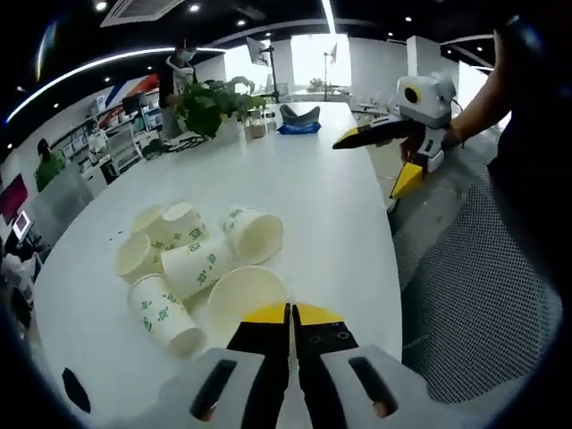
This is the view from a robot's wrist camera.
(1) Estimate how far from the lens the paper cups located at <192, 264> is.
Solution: 196 millimetres
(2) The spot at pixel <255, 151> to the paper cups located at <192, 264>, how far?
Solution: 498 millimetres
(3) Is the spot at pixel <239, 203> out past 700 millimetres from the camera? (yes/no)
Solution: No
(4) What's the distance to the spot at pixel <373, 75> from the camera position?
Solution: 3766 millimetres
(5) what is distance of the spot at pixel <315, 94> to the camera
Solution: 2879 millimetres
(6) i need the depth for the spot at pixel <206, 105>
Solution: 550 millimetres
